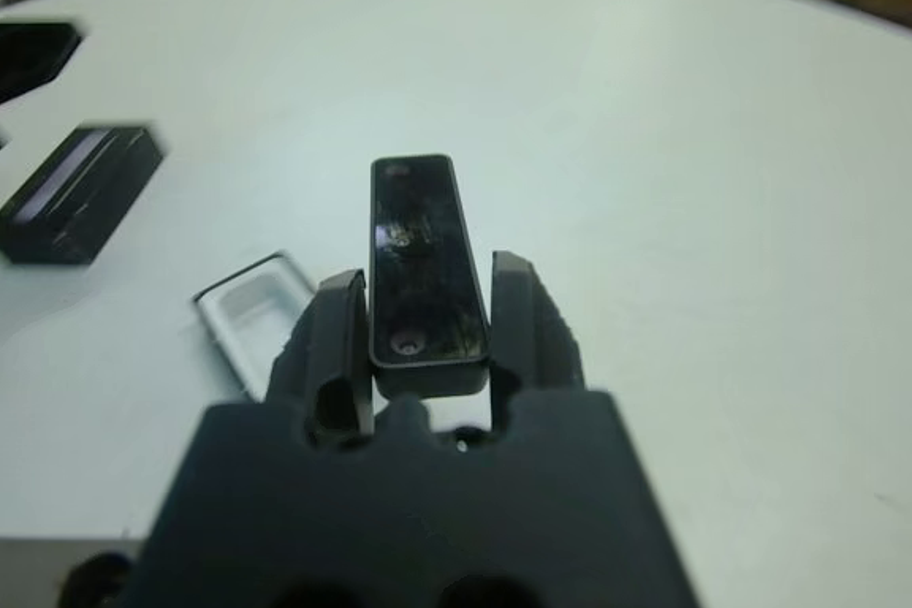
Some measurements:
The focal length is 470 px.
<question>From end to end, how long is the box at (68, 208) in mm? Return JSON.</question>
<answer>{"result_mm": 111}</answer>
